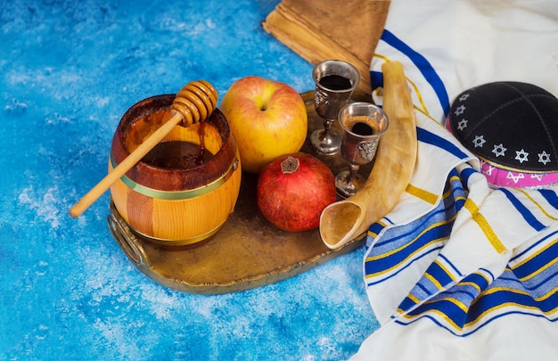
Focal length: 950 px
Query: Depth reading at the brass serving tray at pixel <236, 242>? Measure in centimeters.
Result: Approx. 84.4 cm.
Query: how long is the silver kiddush cup at pixel <332, 101> actually, not in the image
Measure in centimeters.
Result: Approx. 8.9 cm.
Query: Could you tell me the width of the red and yellow apple at pixel <264, 119>? Measure in centimeters.
Result: Approx. 7.9 cm.
Query: narrower than 5 cm, the wooden honey jar at pixel <175, 175>? (yes/no)
Result: No.
Query: How much length does the wooden honey dipper at pixel <182, 116> have? Measure in centimeters.
Result: Approx. 15.7 cm.
